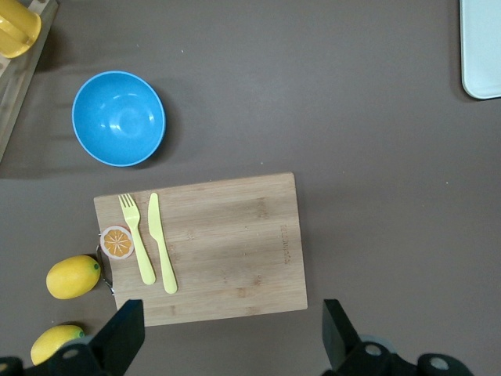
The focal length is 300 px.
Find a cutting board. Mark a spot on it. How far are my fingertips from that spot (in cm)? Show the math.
Where the fingertips would meet: at (233, 306), depth: about 16.4 cm
Cutting board: at (232, 233), depth: about 50.3 cm
Forward = object depth - fingertip depth = 50.3 - 16.4 = 33.9 cm
Right of the fingertips: about -2.4 cm
Down from the fingertips: about 0.7 cm
Total distance = sqrt(forward^2 + right^2 + down^2) = sqrt(33.9^2 + (-2.4)^2 + 0.7^2) = 34.0 cm
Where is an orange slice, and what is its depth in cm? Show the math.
Pixel: (117, 244)
Edge pixels: (117, 225), (117, 258)
Size in the image = 258 - 225 = 33 px
Physical size: about 5.6 cm
Depth = focal length * physical size / size in the image = 300 * 5.6 / 33 = 50.9 cm
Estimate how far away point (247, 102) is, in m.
0.48
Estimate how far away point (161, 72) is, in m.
0.48
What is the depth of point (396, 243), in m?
0.52
